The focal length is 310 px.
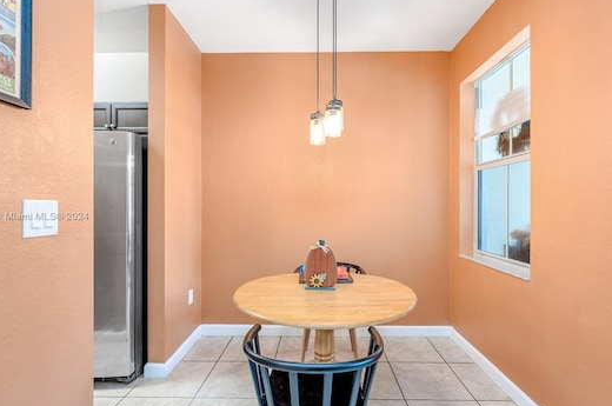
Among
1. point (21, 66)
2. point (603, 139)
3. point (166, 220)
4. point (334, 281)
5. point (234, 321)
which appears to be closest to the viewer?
point (21, 66)

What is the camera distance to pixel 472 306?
2550 millimetres

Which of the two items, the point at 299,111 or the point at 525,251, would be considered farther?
the point at 299,111

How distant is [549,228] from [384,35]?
2.08 m

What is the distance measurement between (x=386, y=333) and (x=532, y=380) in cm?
133

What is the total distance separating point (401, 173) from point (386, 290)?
154 cm

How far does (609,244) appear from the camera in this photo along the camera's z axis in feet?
4.35

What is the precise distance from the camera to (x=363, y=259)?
3.05 metres

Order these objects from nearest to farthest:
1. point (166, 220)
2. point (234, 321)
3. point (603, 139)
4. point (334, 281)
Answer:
point (603, 139)
point (334, 281)
point (166, 220)
point (234, 321)

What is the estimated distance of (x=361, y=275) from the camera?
2.25 m

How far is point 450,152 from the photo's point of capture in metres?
3.05

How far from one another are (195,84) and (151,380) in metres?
2.56

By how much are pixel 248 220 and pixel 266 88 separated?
1325mm

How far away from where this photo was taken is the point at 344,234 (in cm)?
306

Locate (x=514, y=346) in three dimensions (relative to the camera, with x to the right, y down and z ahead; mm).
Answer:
(1392, 958, 1969)

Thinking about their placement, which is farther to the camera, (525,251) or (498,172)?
(498,172)

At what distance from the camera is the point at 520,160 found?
2.14m

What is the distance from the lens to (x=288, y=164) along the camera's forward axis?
3102 millimetres

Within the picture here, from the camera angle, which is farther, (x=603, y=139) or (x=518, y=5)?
(x=518, y=5)

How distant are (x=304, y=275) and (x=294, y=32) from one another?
2113mm

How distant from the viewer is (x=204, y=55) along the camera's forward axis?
125 inches

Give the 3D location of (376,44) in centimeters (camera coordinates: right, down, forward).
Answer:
(67, -149, 296)

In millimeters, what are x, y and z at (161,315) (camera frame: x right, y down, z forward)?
(-1087, 859, 2325)
